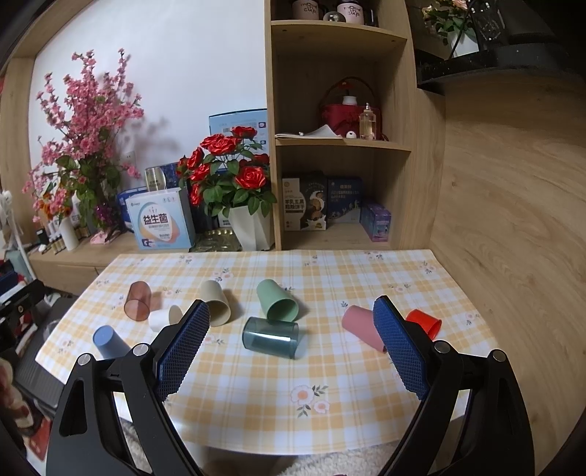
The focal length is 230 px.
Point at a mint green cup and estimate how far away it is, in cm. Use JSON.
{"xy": [267, 288], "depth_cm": 49.2}
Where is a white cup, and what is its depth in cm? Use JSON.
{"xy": [161, 318], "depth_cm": 40.7}
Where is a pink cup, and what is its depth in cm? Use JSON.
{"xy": [357, 321], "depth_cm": 40.6}
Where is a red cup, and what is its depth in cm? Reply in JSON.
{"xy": [430, 324], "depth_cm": 36.2}
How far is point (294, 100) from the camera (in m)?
0.80
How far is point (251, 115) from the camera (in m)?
0.79
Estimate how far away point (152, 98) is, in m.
0.80
